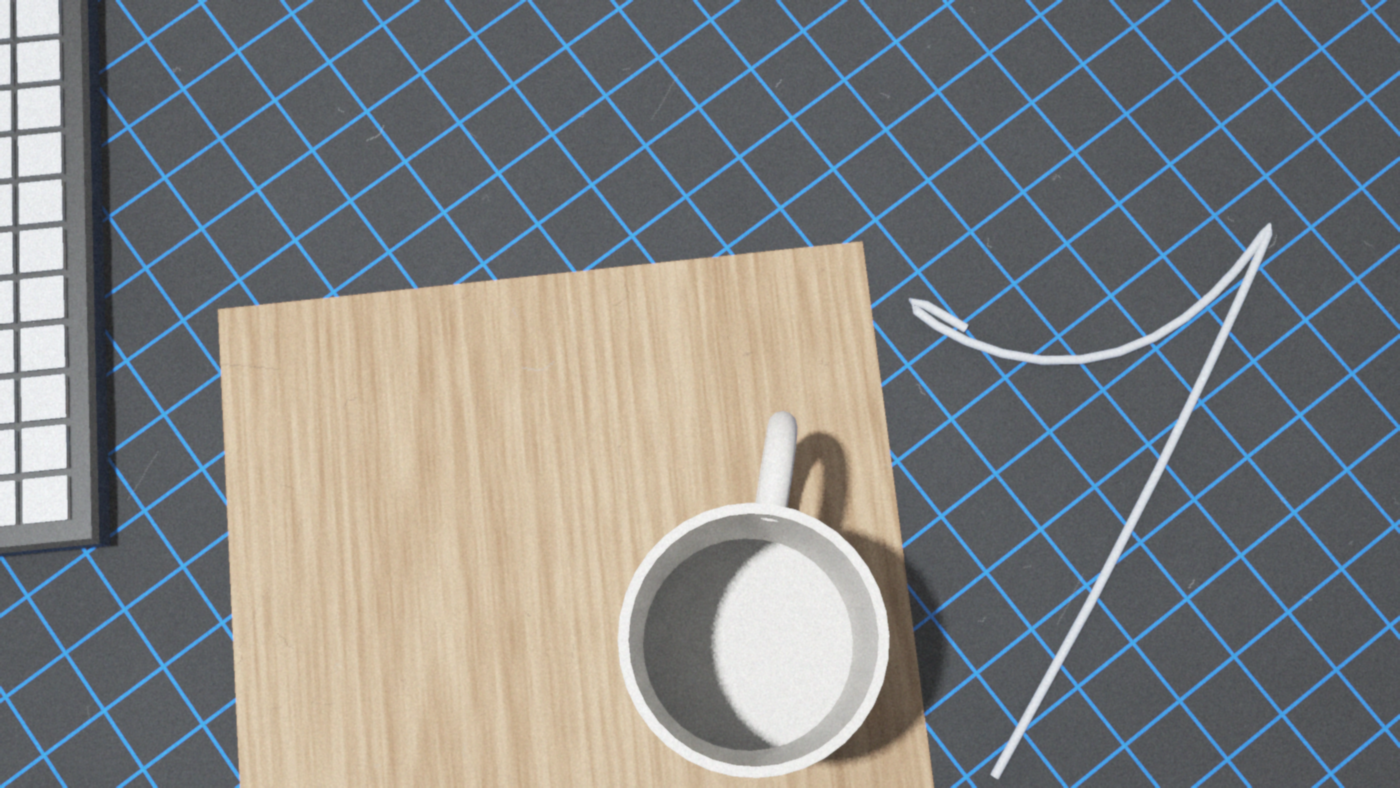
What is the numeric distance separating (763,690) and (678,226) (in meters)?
0.179

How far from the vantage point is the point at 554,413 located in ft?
1.826

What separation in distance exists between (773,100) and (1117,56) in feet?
0.450

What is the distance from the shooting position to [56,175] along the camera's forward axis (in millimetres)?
563

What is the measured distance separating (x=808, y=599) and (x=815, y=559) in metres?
0.019

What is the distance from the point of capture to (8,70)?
56.8cm

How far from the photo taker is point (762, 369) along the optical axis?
22.00 inches

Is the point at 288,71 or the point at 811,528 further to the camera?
the point at 288,71

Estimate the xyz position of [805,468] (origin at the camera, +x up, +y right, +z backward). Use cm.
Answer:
(-2.8, 4.0, -55.2)

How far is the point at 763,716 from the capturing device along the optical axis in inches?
20.91

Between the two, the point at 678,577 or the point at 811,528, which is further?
the point at 678,577

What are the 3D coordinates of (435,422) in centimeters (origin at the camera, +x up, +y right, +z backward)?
(-1.1, -10.0, -55.7)

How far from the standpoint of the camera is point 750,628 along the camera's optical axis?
537mm

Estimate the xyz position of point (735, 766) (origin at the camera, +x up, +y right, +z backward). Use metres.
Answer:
(-0.112, 0.011, -0.441)

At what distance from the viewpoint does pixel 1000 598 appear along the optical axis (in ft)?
1.780

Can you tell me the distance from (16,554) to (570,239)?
23.8 centimetres

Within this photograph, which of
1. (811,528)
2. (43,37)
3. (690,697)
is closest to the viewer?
(811,528)

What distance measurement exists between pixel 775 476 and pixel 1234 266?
217mm

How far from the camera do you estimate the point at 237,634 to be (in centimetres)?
54.3

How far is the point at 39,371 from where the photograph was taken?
1.800ft

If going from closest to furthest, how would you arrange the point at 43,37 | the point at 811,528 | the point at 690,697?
the point at 811,528
the point at 690,697
the point at 43,37

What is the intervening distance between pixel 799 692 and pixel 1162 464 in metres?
0.160
